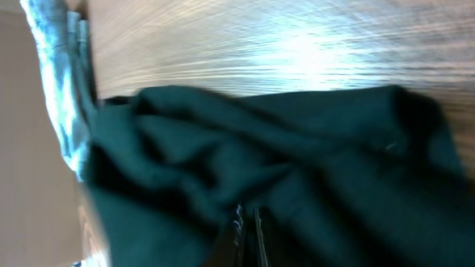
Report the horizontal and vertical correction that brings the gripper in line with the black fabric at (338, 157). Answer in cm. Roughly is fine. right: 3 cm / up: 2 cm
